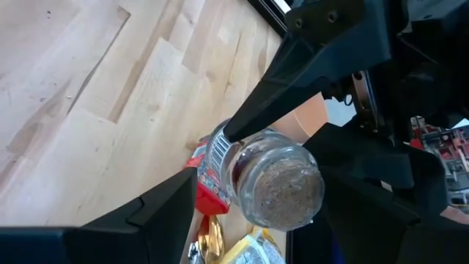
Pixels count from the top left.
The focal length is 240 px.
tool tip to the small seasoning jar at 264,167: 0.02 m
